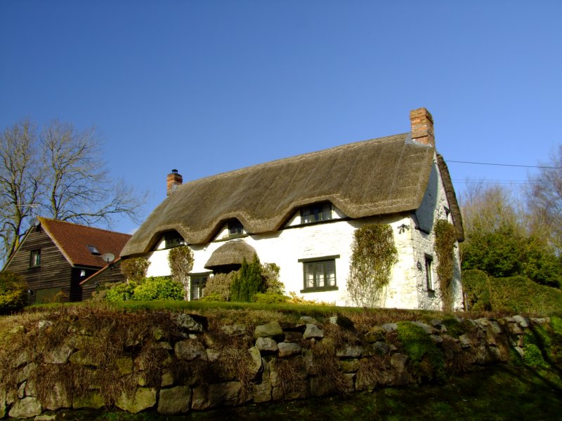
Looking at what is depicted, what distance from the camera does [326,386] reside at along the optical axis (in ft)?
27.2

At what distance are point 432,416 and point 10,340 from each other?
6.42m

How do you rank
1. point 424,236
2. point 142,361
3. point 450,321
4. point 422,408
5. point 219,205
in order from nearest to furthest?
point 142,361, point 422,408, point 450,321, point 424,236, point 219,205

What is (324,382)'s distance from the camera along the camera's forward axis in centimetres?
830

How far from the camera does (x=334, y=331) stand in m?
8.90

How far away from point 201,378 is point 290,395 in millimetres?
1494

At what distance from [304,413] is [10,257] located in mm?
31037

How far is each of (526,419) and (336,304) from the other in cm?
965

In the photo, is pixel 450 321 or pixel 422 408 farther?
pixel 450 321

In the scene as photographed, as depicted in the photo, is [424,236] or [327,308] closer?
[327,308]

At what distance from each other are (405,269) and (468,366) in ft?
21.2

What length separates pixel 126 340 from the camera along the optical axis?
712 centimetres

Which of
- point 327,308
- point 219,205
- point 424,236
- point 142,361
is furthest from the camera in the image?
point 219,205

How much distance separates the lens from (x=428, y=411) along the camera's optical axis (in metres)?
8.30

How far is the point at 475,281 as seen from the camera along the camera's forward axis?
74.8ft

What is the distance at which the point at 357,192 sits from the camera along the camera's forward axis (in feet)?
59.5

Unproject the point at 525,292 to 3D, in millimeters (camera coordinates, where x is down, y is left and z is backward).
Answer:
(3377, -10101, -21266)

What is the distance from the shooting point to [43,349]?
7.10m

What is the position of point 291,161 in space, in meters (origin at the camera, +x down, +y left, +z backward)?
(-2.24, -0.49, -23.27)

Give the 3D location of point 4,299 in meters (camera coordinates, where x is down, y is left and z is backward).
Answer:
(2.07, 6.40, -11.94)

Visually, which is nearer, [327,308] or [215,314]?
[215,314]

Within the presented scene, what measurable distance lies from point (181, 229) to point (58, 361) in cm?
1465

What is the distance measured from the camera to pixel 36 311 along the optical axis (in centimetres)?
1062
